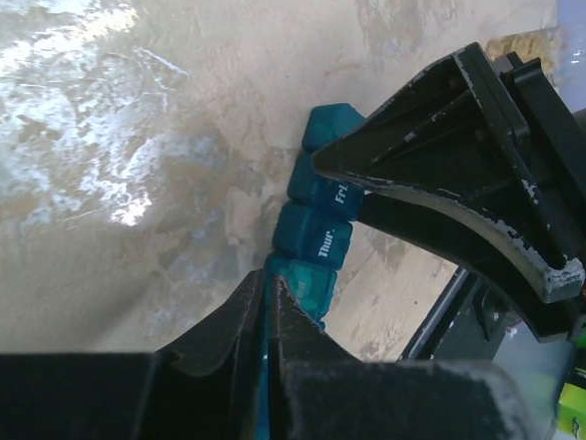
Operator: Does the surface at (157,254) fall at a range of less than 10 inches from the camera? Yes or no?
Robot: yes
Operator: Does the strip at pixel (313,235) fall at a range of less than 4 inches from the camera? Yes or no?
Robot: no
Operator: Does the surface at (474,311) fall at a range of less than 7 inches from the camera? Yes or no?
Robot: no
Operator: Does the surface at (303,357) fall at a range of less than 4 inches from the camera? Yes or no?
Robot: yes
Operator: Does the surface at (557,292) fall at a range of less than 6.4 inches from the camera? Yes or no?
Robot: yes
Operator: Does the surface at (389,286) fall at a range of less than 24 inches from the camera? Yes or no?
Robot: yes
